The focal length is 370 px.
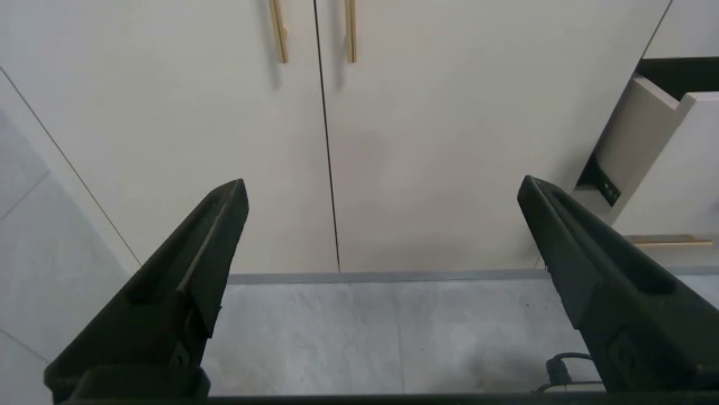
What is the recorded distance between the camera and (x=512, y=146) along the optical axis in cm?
54.8

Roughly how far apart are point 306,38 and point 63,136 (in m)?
0.376

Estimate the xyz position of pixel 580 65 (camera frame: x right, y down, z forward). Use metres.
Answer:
(0.285, -0.179, 0.466)

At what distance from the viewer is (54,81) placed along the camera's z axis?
1.525 ft

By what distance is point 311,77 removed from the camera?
468 millimetres

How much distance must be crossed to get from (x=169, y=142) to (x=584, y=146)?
0.612 metres

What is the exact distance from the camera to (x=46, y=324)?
0.553 metres

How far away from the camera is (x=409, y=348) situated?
0.736 metres

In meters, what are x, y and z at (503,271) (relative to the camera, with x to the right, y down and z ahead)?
(0.325, 0.144, 0.812)

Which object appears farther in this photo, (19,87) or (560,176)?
(560,176)

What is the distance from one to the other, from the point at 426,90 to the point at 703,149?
0.342 metres

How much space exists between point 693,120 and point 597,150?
15.5cm

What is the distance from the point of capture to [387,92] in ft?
1.591

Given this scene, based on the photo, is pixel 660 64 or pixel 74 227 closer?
pixel 660 64

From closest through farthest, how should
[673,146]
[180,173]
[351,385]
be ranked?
[673,146], [180,173], [351,385]

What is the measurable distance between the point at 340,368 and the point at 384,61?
0.559m

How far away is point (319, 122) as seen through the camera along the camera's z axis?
51.2 centimetres

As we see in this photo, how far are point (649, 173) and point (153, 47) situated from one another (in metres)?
0.641

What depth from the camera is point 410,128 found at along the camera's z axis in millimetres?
522

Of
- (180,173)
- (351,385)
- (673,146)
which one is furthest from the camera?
(351,385)

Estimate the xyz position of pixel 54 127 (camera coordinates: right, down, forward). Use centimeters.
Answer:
(-41.7, -10.8, 50.8)

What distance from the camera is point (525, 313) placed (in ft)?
2.555

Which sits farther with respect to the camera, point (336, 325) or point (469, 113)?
point (336, 325)
